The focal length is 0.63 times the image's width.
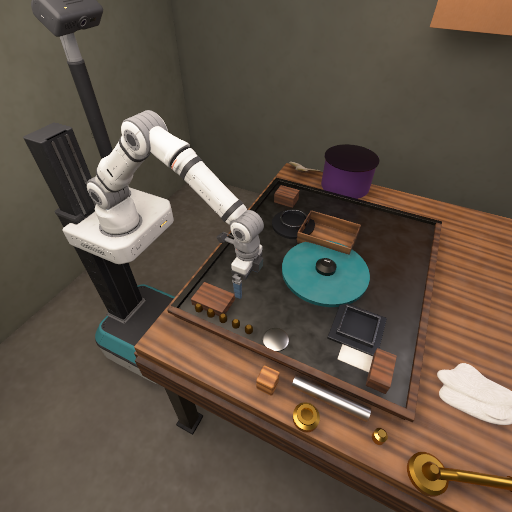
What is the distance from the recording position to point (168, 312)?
1.17 metres

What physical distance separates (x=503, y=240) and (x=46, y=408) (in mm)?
2409

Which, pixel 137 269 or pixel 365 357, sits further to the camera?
pixel 137 269

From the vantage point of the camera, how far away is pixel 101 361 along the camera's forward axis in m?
1.93

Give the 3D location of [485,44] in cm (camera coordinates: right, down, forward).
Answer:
(122.9, -113.3, 176.9)

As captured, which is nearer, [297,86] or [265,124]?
[297,86]

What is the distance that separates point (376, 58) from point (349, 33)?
0.22 m

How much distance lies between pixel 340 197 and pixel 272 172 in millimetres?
1365

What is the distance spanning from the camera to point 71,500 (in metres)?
1.47

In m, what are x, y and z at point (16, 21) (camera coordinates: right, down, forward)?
(-1.126, -1.103, 1.554)

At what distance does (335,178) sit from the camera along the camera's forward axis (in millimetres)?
1672

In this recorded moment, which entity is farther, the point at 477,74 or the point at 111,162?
the point at 477,74

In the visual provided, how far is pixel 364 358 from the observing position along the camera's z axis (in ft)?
3.45

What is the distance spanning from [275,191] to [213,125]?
1484 mm

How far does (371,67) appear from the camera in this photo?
6.790 ft

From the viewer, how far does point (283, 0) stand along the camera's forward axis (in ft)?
6.72

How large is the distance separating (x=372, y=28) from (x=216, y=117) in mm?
1346

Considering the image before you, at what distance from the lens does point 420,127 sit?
7.101 feet

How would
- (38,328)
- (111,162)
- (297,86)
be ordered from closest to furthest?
(111,162) → (38,328) → (297,86)

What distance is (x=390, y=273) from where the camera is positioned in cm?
131.6

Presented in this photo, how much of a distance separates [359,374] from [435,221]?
2.901 feet

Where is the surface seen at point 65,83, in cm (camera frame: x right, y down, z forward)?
(-107.1, -97.0, 185.7)

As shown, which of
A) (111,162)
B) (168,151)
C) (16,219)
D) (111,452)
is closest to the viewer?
(168,151)
